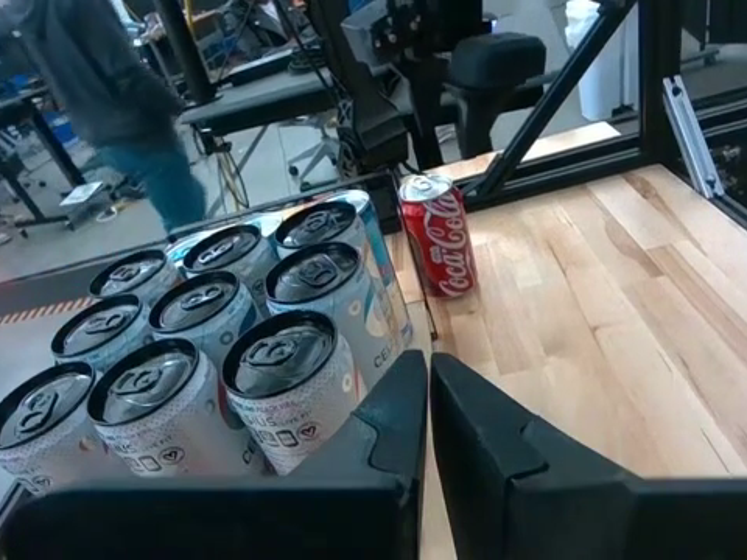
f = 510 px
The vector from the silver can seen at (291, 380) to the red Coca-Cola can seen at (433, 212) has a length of 30.7 centimeters.
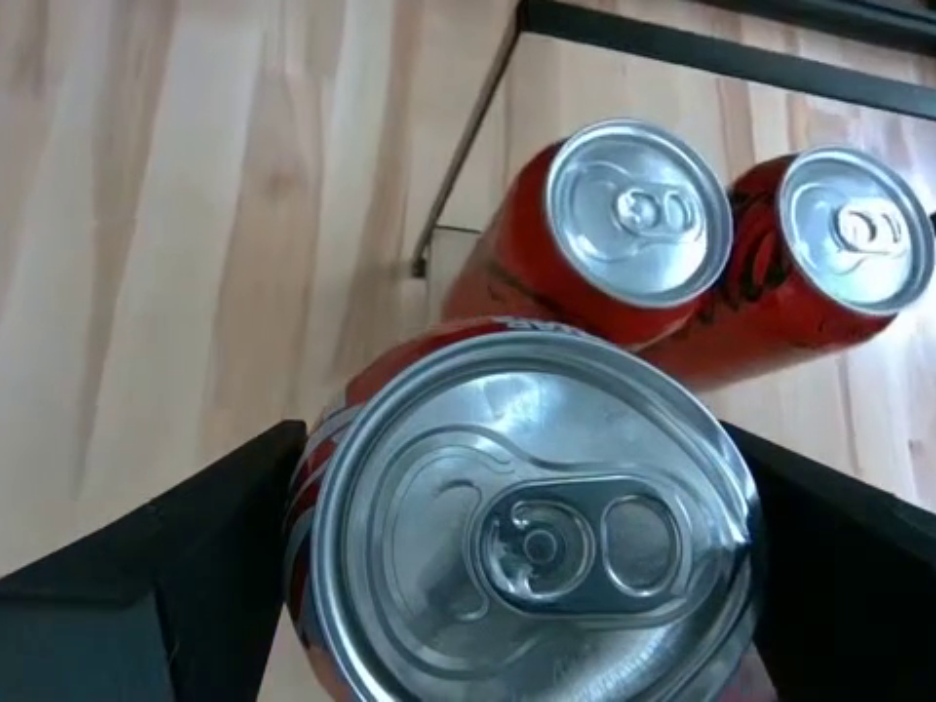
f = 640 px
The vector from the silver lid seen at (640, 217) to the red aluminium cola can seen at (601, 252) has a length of 1.6 centimeters.
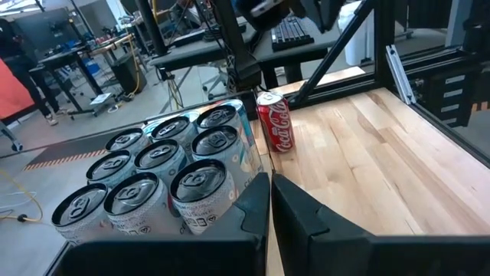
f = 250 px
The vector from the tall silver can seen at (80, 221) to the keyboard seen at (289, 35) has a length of 93.7 centimeters.
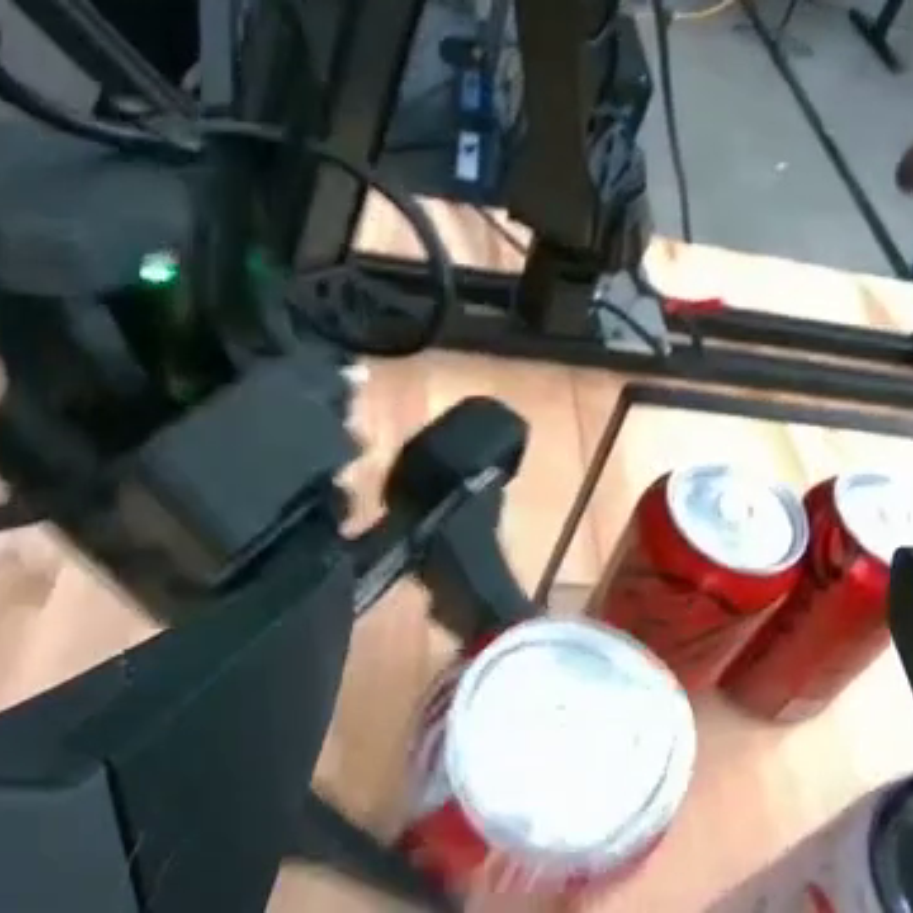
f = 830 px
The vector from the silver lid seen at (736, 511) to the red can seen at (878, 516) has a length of 6.3 centimeters.
